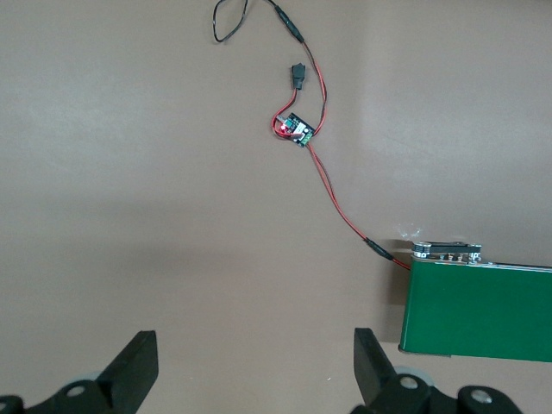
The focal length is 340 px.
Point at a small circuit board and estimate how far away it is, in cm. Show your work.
Pixel: (296, 127)
Opposite edges: (285, 120), (309, 139)
Size in the image = √((309 − 285)² + (139 − 120)²) = 31 px
True size ≈ 4.9 cm
Distance = focal length × true size ÷ size in the image = 340 × 4.9 ÷ 31 = 53.7 cm
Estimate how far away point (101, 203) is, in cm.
56.4
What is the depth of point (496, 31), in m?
0.531
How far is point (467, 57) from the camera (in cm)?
53.6
